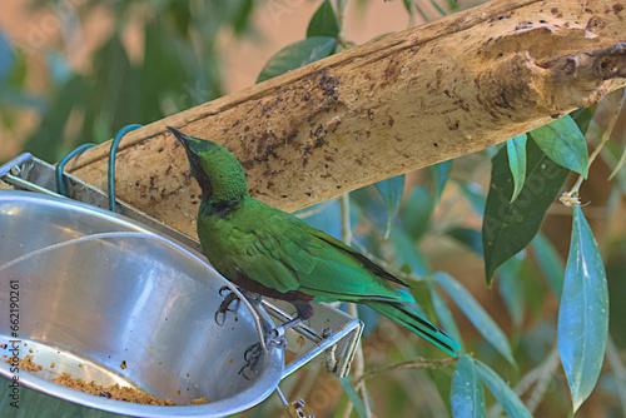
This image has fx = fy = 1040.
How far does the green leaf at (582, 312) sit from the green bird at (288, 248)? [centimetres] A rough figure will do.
About 20 cm.
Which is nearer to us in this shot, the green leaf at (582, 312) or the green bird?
Looks like the green bird.
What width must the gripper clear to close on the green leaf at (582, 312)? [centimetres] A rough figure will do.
Approximately 3 cm.
